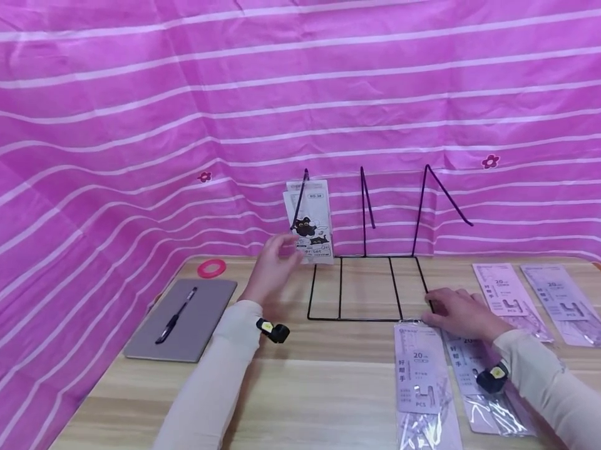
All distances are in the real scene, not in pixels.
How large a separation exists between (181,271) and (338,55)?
2.083ft

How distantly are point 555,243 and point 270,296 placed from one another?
663 millimetres

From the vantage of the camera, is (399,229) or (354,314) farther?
(399,229)

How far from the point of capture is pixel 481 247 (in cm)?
66.7

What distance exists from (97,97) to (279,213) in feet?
1.203

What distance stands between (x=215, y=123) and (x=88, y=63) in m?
0.193

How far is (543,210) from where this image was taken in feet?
1.896

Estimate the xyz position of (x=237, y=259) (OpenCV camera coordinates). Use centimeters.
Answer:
(-16.5, 10.1, 77.8)

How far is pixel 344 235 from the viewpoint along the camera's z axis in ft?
2.335

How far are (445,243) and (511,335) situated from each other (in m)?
0.301

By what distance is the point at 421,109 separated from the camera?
0.504 m

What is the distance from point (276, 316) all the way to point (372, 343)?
0.204 m

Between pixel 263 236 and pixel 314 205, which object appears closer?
pixel 314 205

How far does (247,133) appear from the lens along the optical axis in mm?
564

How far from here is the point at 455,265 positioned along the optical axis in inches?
26.69

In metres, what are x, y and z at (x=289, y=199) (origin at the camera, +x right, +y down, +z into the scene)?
(-0.019, -0.053, 0.552)

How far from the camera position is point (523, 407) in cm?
39.9

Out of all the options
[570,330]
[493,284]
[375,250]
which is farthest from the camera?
[375,250]

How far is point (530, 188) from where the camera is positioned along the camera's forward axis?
0.555 metres

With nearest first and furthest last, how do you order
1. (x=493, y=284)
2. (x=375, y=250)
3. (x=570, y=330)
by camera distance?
(x=570, y=330) < (x=493, y=284) < (x=375, y=250)

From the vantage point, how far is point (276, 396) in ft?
1.544

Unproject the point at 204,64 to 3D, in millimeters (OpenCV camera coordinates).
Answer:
(-157, -295, 496)

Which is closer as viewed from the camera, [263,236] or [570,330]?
[570,330]
